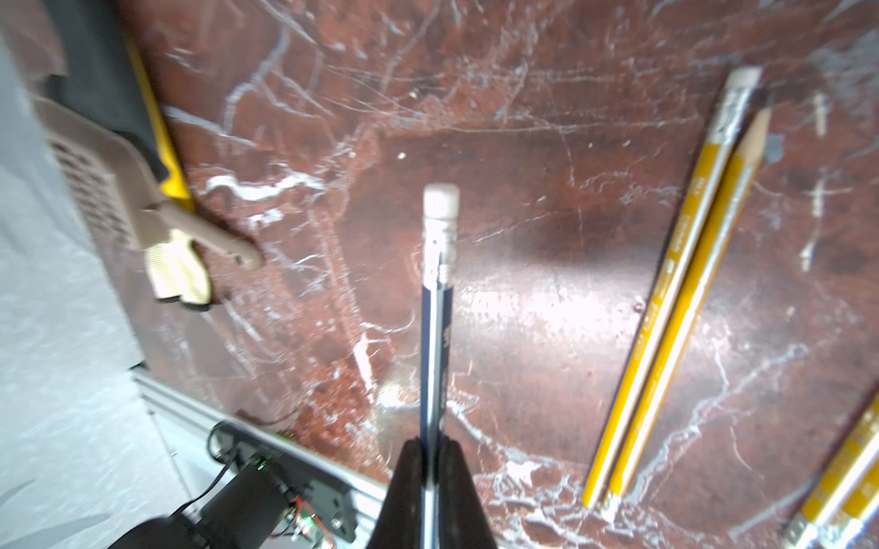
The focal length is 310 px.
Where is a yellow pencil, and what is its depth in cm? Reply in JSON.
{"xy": [743, 78], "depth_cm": 9.3}
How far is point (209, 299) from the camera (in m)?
0.28
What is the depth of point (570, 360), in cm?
15.1
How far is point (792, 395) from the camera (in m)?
0.12
